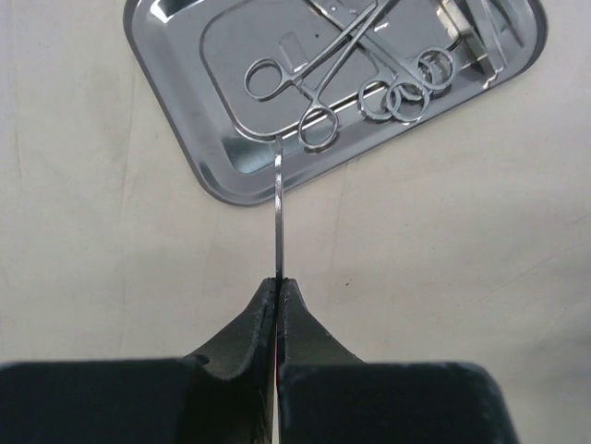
* **the spot at 481,250 to the tray @ 171,69 dist (cm):** 23.6
* **lens-to-spot at 481,250 distance (cm):** 23.4
* **the tray @ 171,69 camera distance (cm):** 23.5
* **the spot at 399,38 distance to camera (cm):** 23.1
* **camera range to the spot at 221,215 (cm):** 23.7
* **the spot at 503,83 distance to camera (cm):** 23.4
* **distance from camera to the spot at 361,355 (cm):** 23.5
